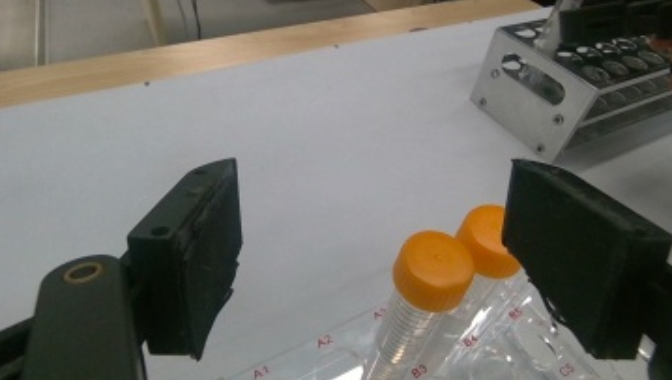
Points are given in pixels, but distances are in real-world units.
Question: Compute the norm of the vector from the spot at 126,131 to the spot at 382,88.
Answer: 23.1 centimeters

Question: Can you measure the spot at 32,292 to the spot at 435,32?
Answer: 46.9 centimeters

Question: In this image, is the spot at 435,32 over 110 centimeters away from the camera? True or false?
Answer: false

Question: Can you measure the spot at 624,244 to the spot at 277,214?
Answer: 22.5 centimeters

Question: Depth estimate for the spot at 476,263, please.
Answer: 12.2 centimeters

